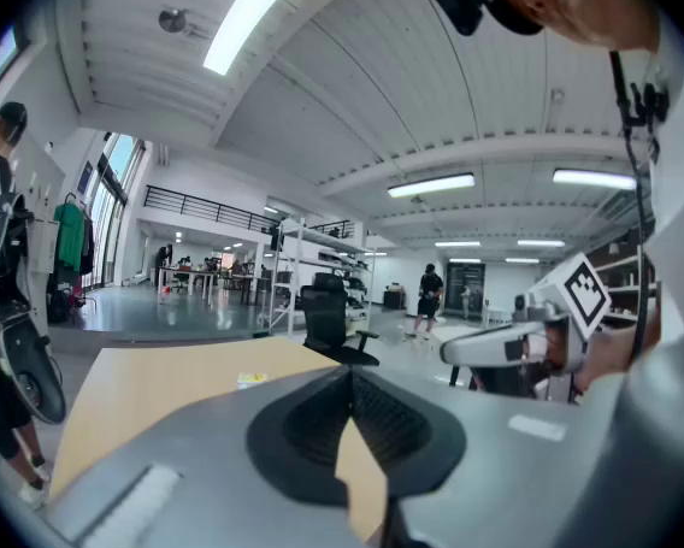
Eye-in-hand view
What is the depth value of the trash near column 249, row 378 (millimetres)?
I'd say 497 millimetres.

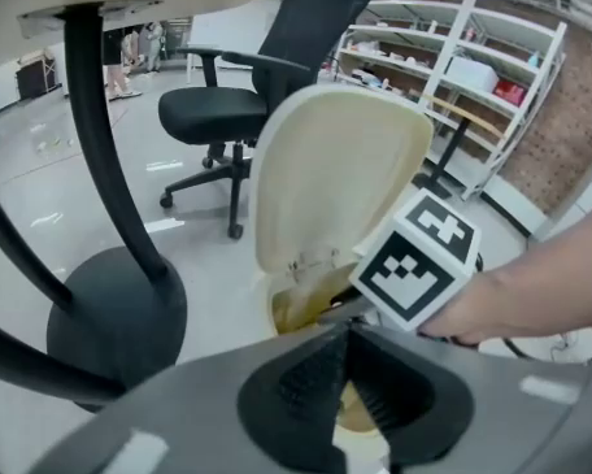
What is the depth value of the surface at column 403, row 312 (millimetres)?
I'd say 142 millimetres.

